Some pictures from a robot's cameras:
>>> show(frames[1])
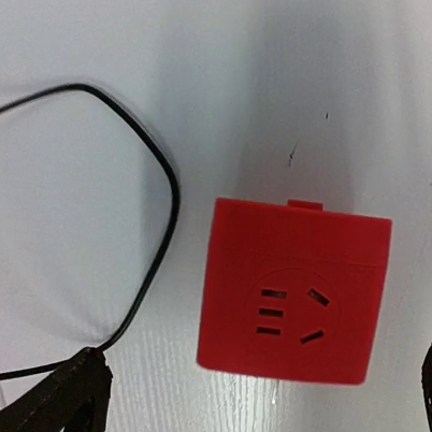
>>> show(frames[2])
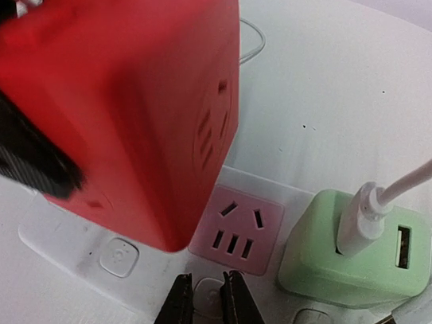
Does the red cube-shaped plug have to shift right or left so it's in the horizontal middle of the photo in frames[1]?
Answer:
left
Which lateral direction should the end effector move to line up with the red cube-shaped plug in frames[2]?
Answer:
left
